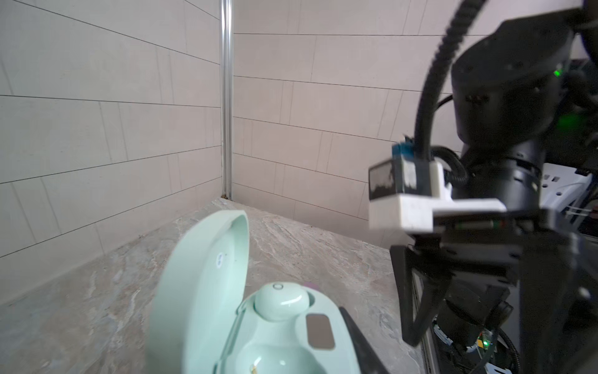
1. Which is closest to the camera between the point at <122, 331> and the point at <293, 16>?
point at <122, 331>
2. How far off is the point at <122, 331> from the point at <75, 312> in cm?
10.7
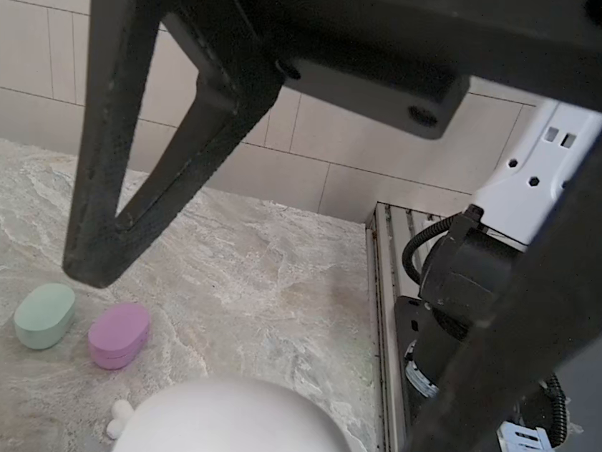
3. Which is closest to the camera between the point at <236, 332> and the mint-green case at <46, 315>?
mint-green case at <46, 315>
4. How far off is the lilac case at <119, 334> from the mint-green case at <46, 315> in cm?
6.7
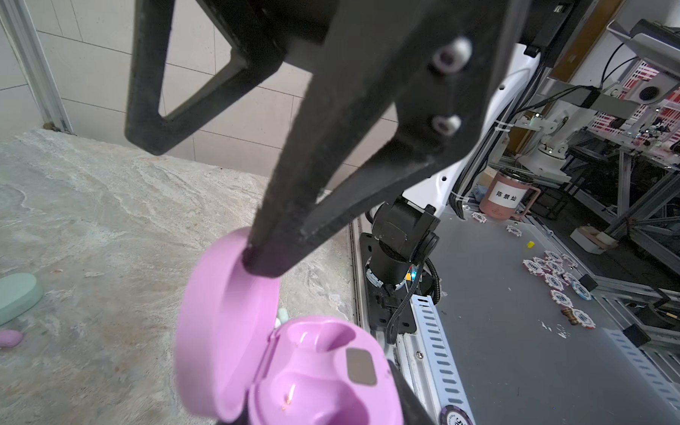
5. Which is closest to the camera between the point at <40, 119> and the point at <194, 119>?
point at <194, 119>
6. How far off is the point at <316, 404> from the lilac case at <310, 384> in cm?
0.4
